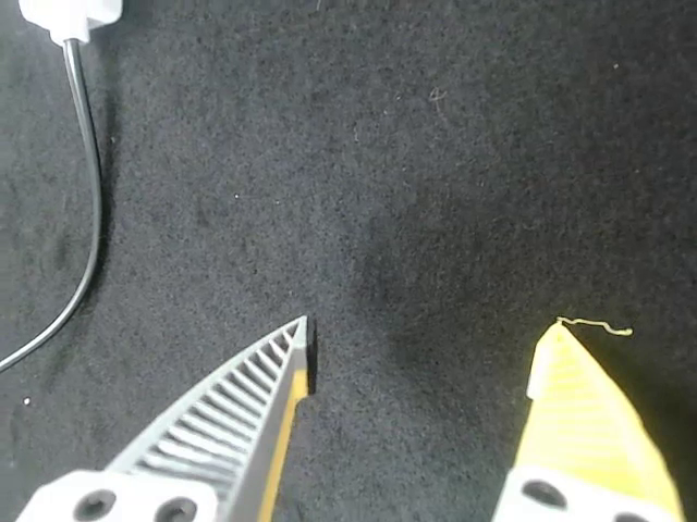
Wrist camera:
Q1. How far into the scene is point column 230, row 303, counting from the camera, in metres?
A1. 0.18 metres.

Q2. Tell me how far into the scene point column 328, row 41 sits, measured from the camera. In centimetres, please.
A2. 17 centimetres.

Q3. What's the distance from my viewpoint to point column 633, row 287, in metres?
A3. 0.13 metres.

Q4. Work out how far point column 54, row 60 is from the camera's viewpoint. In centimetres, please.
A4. 22 centimetres.

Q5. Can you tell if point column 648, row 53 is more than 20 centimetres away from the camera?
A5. Nope.

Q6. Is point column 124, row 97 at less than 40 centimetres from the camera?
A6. Yep.

